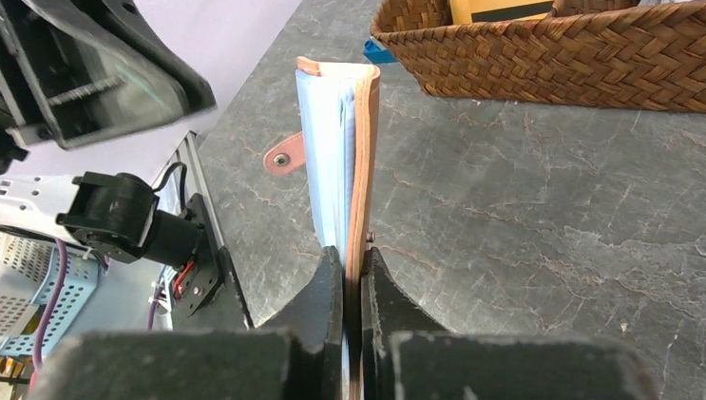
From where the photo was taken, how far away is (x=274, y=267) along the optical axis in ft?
1.364

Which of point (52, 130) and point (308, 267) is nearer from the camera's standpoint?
point (52, 130)

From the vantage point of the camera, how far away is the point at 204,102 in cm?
19.4

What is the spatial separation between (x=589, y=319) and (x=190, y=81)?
23.0 centimetres

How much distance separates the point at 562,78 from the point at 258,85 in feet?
1.611

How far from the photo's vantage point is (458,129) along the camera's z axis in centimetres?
32.2

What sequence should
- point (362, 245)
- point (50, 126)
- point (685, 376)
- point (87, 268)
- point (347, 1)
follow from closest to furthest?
point (362, 245)
point (685, 376)
point (50, 126)
point (347, 1)
point (87, 268)

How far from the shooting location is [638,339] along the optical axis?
19.1cm

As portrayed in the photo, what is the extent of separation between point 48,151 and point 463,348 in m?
0.841

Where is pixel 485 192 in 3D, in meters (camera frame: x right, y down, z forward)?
(0.091, -0.005, 0.283)

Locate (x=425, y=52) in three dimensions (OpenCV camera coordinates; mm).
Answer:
(52, -105, 295)

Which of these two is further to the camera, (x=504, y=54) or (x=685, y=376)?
(x=504, y=54)

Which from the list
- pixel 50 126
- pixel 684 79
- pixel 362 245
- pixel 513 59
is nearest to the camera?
pixel 362 245

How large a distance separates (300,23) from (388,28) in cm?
34.1

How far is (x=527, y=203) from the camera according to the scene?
10.13 inches

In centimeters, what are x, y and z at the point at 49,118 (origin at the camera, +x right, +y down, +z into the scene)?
(-15.5, -4.2, 21.1)

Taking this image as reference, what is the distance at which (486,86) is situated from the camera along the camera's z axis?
0.297 m

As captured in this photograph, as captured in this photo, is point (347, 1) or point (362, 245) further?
point (347, 1)

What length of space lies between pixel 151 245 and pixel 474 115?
0.390m

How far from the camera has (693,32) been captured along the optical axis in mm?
170

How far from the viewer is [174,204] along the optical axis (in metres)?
0.659

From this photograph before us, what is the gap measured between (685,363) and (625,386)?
20.1 cm

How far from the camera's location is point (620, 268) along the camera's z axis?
0.208 m
